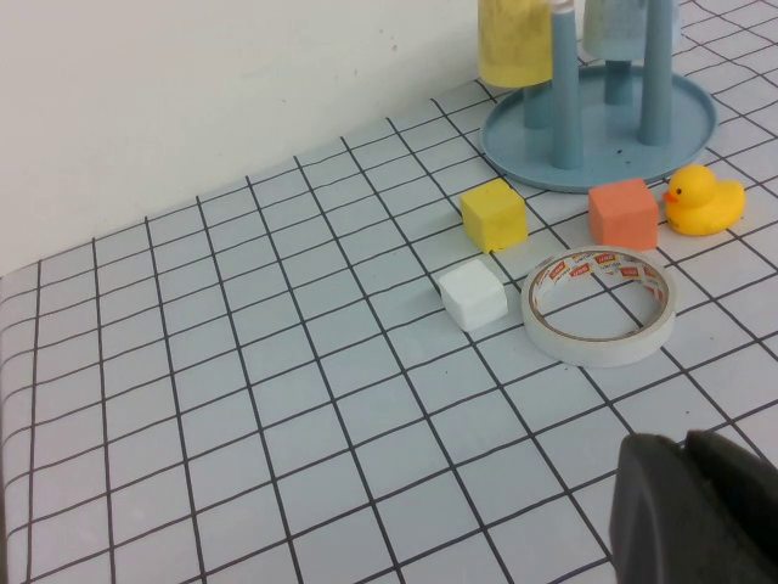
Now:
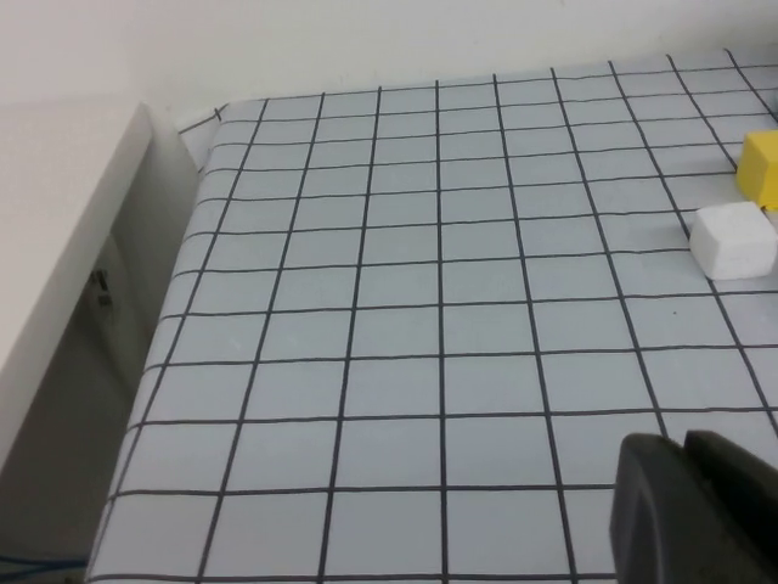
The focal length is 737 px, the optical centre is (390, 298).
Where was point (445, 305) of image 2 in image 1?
[264, 429]
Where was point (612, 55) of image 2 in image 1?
[340, 130]
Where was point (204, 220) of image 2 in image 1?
[17, 416]
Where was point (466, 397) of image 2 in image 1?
[305, 512]
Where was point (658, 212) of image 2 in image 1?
[414, 279]
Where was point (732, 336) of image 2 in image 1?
[492, 378]
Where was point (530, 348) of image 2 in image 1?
[345, 445]
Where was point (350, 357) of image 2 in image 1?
[195, 511]
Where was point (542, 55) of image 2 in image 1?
[282, 145]
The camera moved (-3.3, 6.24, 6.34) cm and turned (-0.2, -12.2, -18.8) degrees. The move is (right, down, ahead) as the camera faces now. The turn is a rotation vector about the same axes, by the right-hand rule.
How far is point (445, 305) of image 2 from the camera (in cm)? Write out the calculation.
Match in image 1: (264, 429)
Lens distortion: small
Without the rotation = (264, 429) rotated by (0.2, 12.2, 18.8) degrees = (385, 403)
Disparity in y = 403 - 305 = 98 px
Pixels from centre = 403 - 298 = 105 px
Depth = (focal length × move down - pixels from centre × move ahead) / disparity = (737 × 6.24 - 105 × 6.34) / 98 = (4598.88 - 665.7) / 98 = 3933.18 / 98 = 40.1 cm
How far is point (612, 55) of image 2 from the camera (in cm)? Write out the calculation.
Match in image 1: (340, 130)
Lens distortion: small
Without the rotation = (340, 130) rotated by (0.2, 12.2, 18.8) degrees = (554, 143)
Disparity in y = 143 - 55 = 88 px
Pixels from centre = 143 - 298 = -155 px
Depth = (focal length × move down - pixels from centre × move ahead) / disparity = (737 × 6.24 - (-155) × 6.34) / 88 = (4598.88 - (-982.7)) / 88 = 5581.58 / 88 = 63.4 cm
